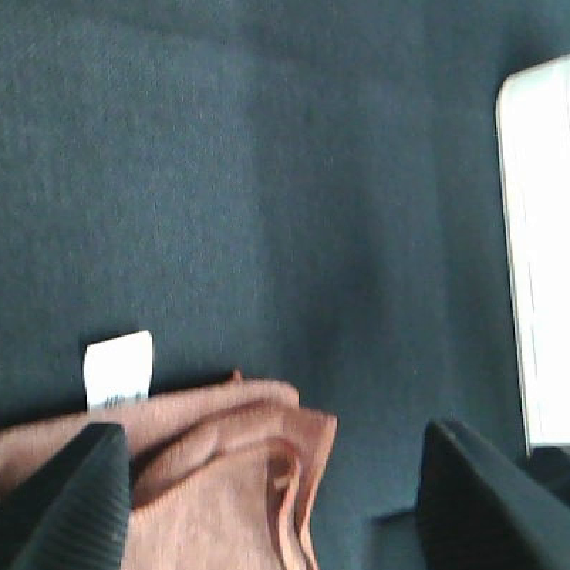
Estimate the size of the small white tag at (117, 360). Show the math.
Actual size ≈ 2.3 cm
Endpoints: (114, 338), (123, 401)
Apparent size = sqrt((123 - 114)^2 + (401 - 338)^2) = 64 px
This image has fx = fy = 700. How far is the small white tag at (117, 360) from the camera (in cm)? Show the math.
Depth = focal length * actual size / apparent size = 700 * 2.3 / 64 = 25.2 cm
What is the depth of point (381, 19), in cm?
40.2
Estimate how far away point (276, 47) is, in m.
0.33
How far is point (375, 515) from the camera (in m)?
0.37
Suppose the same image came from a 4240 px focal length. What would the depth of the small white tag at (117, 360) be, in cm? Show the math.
Depth = focal length * actual size / apparent size = 4240 * 2.3 / 64 = 152.4 cm
